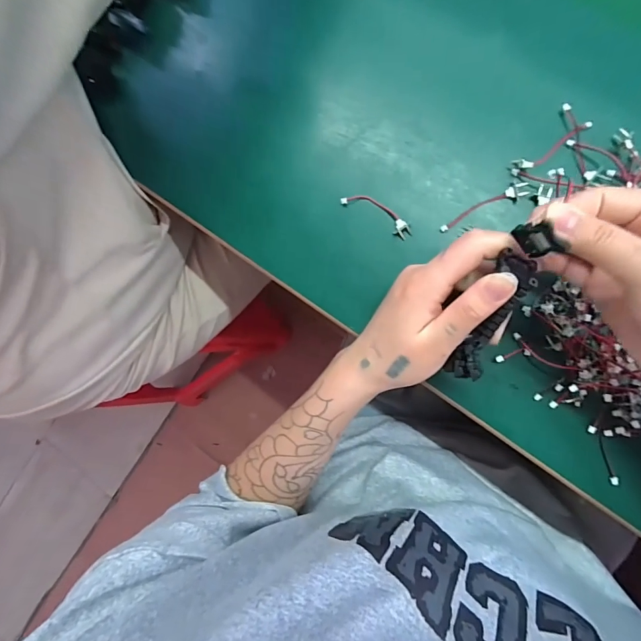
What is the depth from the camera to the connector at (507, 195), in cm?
29.6
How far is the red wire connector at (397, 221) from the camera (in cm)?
30.7
